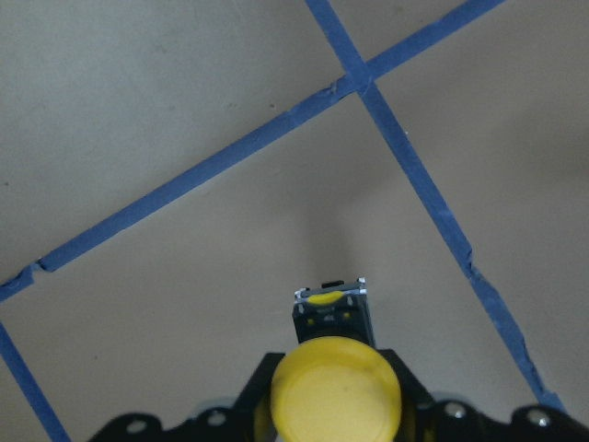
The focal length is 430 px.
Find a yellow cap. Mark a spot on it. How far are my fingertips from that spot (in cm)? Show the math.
Where the fingertips would meet: at (328, 376), depth ≈ 16.0 cm
Yellow cap: at (336, 390), depth ≈ 13.0 cm
Forward = object depth − fingertip depth = 13.0 − 16.0 = -3.0 cm
Right of the fingertips ≈ 0.0 cm
Down from the fingertips ≈ -0.6 cm
Total distance = √(forward² + right² + down²) = √((-3.0)² + 0.0² + (-0.6)²) = 3.1 cm
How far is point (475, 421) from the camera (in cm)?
10.9
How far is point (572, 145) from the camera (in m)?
0.211
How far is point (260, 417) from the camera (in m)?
0.119
